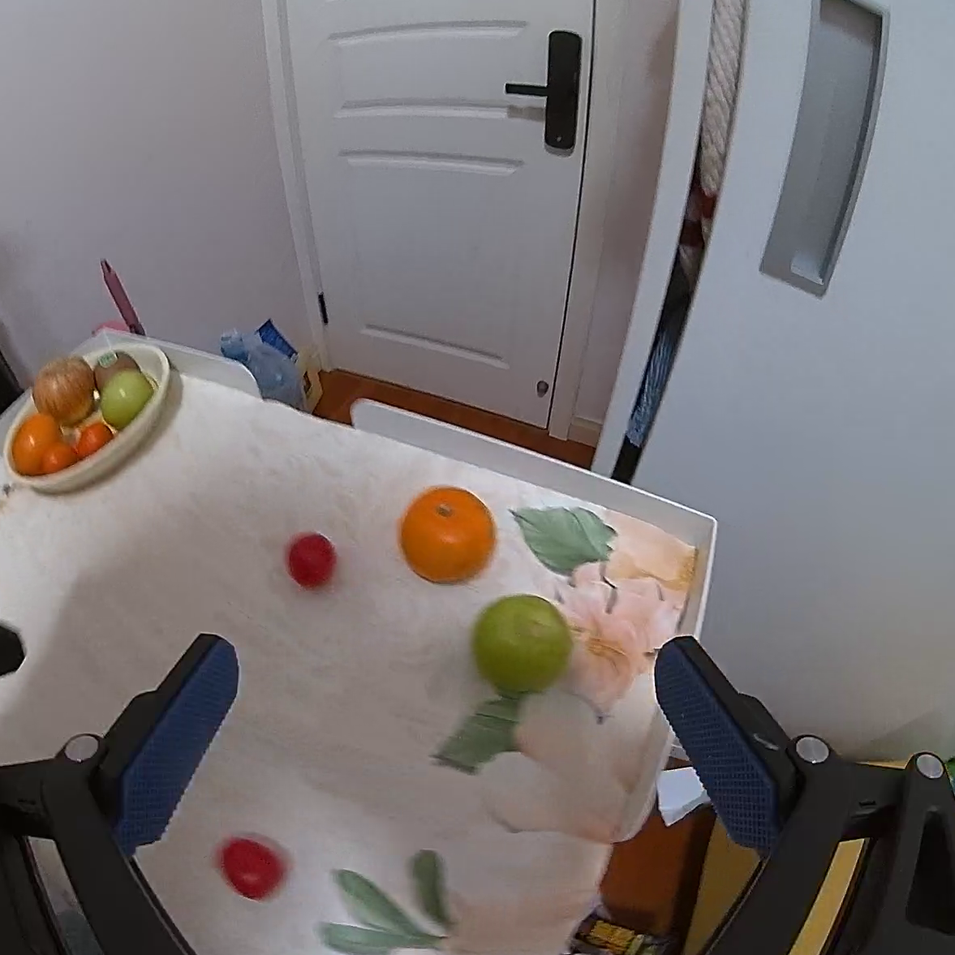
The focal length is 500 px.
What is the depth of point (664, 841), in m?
0.765
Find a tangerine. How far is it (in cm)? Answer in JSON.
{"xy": [447, 526], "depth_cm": 28.2}
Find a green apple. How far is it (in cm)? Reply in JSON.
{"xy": [126, 391], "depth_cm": 36.7}
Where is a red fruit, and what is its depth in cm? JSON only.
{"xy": [311, 556], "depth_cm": 29.1}
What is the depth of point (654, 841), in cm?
76.9
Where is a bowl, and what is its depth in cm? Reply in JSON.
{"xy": [149, 358], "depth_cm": 43.8}
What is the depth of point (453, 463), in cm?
35.7
